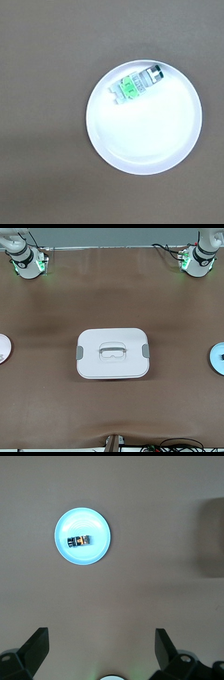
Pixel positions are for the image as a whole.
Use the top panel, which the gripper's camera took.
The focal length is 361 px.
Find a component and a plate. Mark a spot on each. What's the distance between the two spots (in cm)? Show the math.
Component: pixel (135, 82), depth ≈ 55.5 cm
Plate: pixel (144, 138), depth ≈ 59.2 cm
Offset in the image plane ≈ 9.2 cm
Depth offset = 59.2 − 55.5 = 3.7 cm
Distance = √(offset in the image plane² + depth offset²) = √(9.2² + 3.7²) = 9.9 cm
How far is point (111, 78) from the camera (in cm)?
57.4
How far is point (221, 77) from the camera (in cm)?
58.2
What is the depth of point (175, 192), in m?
0.602
